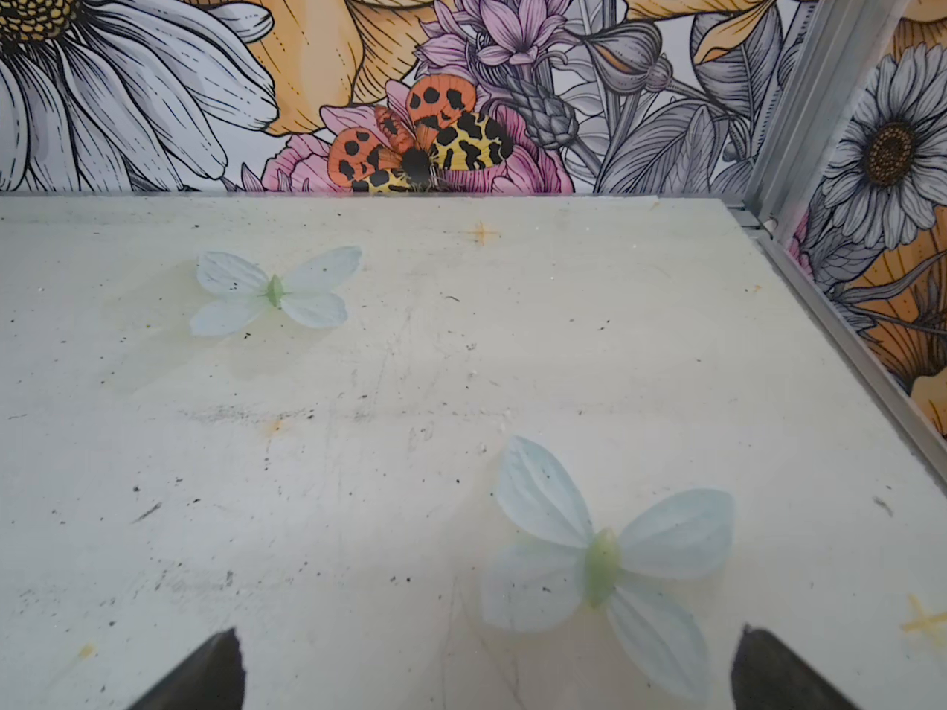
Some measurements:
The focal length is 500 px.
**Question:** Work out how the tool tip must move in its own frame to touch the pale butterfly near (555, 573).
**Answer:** Right 2.8 cm, down 6.6 cm, forward 8.1 cm.

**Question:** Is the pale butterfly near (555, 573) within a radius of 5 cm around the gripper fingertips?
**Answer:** No.

